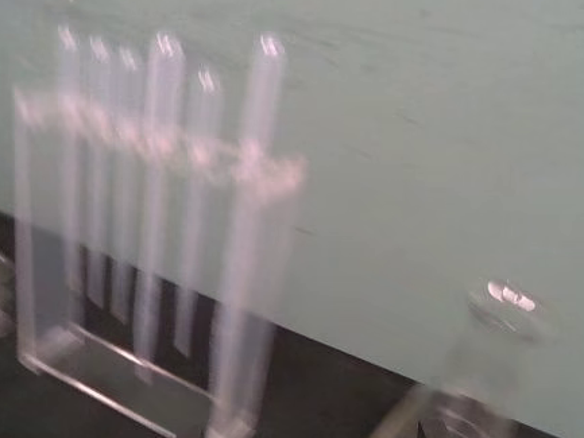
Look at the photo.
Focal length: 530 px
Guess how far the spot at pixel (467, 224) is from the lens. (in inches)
It's roughly 25.0 in from the lens.

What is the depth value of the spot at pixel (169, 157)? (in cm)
26.3 cm.

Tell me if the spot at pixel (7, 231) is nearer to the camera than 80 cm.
Yes

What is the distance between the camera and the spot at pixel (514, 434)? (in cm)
Around 38.4 cm.

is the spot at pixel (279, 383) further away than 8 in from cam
Yes

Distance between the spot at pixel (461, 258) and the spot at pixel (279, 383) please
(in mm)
I'd say 345 mm.

